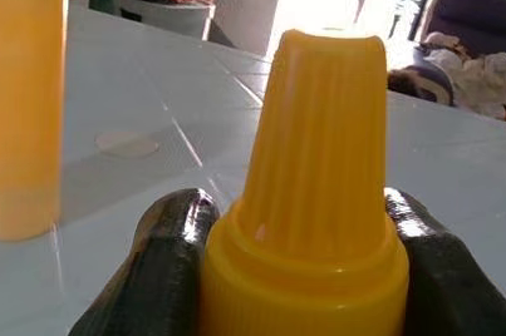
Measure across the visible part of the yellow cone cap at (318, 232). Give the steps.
Physical size ≈ 2.5 cm
Opposite edges: (216, 224), (399, 239)
Size in the image = √((399 − 216)² + (239 − 224)²) = 184 px
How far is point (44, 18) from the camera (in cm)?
22.8
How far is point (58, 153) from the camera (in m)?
0.270
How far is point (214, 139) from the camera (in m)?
0.419
